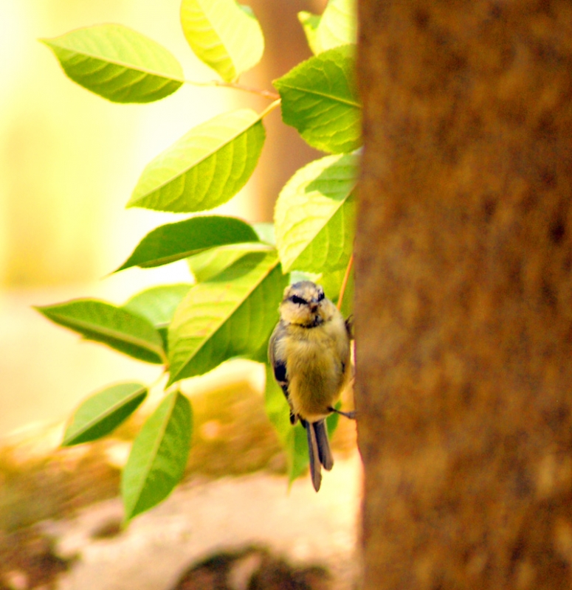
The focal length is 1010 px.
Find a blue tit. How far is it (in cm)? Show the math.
Pixel: (311, 365)
Edges: (305, 281), (318, 489)
Span in pixels = sqrt((318 - 305)**2 + (489 - 281)**2) = 208 px
Actual span ~ 11.1 cm
Distance = focal length * actual span / span in pixels = 1010 * 11.1 / 208 = 53.9 cm
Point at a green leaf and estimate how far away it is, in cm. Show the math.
Pixel: (118, 63)
Edges: (41, 40), (181, 82)
Span in pixels = sqrt((181 - 41)**2 + (82 - 40)**2) = 146 px
Actual span ~ 7.0 cm
Distance = focal length * actual span / span in pixels = 1010 * 7.0 / 146 = 48.4 cm
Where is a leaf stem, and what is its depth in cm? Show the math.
Pixel: (236, 88)
Edges: (185, 80), (279, 95)
Span in pixels = sqrt((279 - 185)**2 + (95 - 80)**2) = 95 px
Actual span ~ 4.7 cm
Distance = focal length * actual span / span in pixels = 1010 * 4.7 / 95 = 50.0 cm
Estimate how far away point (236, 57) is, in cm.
50.6
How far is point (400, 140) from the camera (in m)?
0.332
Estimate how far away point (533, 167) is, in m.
0.317
